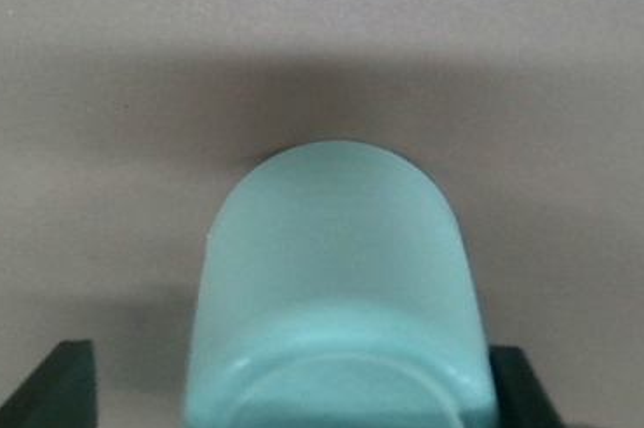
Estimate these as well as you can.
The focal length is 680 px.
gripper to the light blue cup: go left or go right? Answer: right
